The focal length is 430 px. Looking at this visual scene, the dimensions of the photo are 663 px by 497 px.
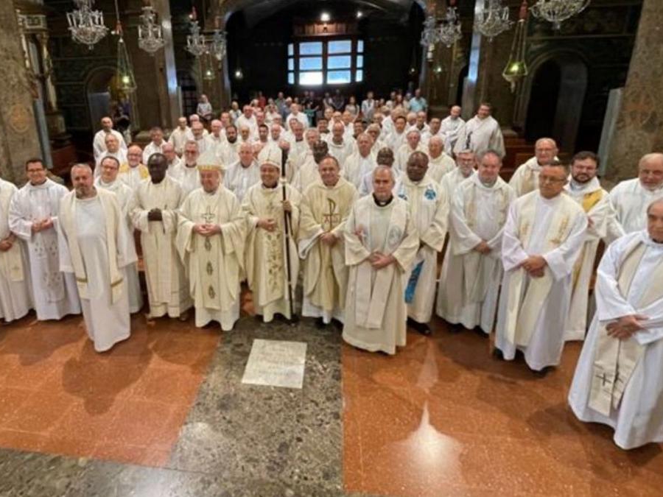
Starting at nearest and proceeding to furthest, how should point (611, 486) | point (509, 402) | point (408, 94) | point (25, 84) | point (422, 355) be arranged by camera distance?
point (611, 486) < point (509, 402) < point (422, 355) < point (25, 84) < point (408, 94)

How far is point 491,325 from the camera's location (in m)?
5.21

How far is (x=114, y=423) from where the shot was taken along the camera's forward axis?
11.8 feet

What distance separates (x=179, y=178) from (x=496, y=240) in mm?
4868

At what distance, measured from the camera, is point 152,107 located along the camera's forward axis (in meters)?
12.2

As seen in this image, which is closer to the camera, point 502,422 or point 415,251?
point 502,422

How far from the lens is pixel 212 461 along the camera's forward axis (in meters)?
3.29

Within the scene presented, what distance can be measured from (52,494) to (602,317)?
4279 millimetres

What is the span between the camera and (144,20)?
387 inches

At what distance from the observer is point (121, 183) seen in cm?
538

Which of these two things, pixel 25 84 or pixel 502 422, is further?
pixel 25 84

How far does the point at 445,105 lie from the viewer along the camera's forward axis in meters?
18.1

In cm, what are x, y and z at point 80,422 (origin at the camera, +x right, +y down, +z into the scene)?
(-216, 149, 360)

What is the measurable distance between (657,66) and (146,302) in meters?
7.17

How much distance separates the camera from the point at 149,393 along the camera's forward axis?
4.00 meters

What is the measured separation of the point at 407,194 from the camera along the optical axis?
4.98 metres

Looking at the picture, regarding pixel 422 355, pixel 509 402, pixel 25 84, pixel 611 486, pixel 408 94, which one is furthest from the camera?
pixel 408 94

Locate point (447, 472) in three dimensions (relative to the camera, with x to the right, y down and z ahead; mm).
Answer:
(860, 1672, 3293)

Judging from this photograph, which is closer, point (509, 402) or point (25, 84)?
point (509, 402)

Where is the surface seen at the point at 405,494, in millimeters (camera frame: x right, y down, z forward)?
(515, 1731, 3085)

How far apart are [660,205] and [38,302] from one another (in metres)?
6.29

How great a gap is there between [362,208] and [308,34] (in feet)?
88.2

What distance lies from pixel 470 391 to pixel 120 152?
784 centimetres
